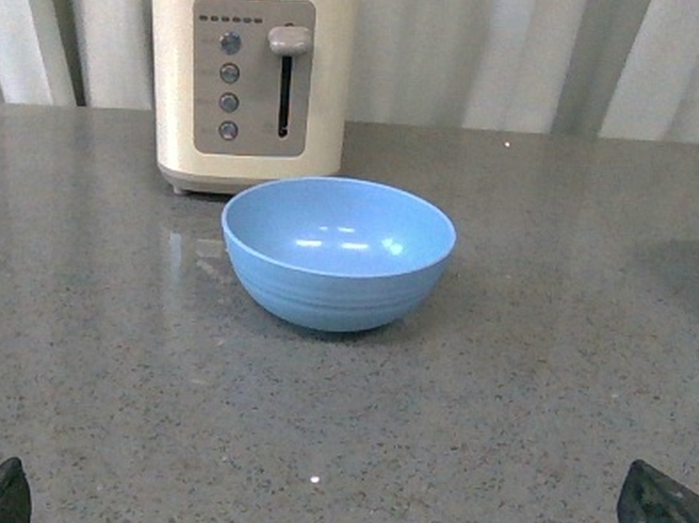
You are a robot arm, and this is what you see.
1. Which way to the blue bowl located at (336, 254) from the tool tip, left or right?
right
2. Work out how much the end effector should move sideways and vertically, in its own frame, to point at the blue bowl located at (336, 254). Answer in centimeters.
right by 4.7 centimeters, down by 11.7 centimeters
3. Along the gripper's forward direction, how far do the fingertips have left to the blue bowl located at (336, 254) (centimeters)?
35.3 centimeters
